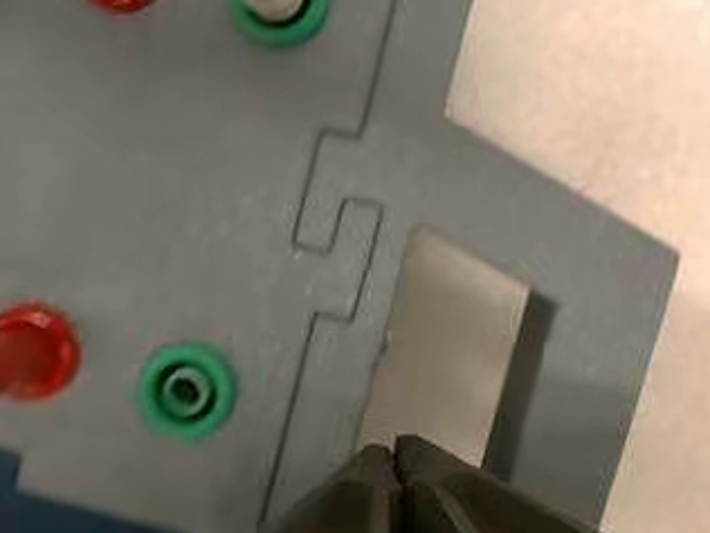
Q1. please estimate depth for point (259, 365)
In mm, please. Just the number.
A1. 135

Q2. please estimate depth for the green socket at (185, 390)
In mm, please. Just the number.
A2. 137

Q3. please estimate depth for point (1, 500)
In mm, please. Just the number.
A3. 140

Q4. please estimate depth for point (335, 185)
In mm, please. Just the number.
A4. 133

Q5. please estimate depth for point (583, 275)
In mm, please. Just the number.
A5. 133

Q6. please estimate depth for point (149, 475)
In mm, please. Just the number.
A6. 138

